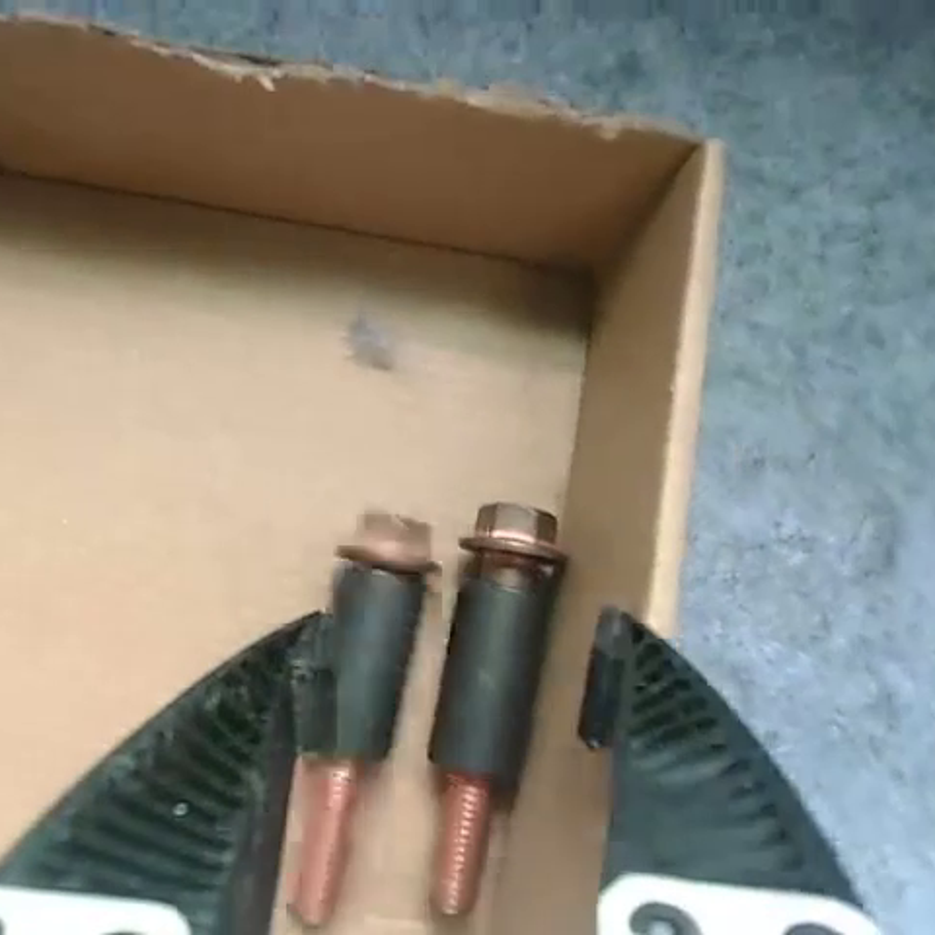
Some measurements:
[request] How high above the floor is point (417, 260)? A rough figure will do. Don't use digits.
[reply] Zero centimetres.
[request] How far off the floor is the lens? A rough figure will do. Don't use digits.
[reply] Eighteen centimetres.
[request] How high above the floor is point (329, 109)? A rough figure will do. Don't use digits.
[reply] Four centimetres.
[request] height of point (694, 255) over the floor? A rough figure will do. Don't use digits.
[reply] Five centimetres.
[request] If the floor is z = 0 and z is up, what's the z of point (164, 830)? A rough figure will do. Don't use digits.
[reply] Nine centimetres.
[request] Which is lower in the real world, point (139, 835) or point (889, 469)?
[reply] Point (889, 469).
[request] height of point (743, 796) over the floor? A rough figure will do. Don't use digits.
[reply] Eight centimetres.
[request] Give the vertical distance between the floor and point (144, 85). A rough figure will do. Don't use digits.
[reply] Four centimetres.
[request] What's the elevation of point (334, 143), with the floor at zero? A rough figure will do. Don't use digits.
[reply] Four centimetres.
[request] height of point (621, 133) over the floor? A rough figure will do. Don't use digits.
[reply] Five centimetres.
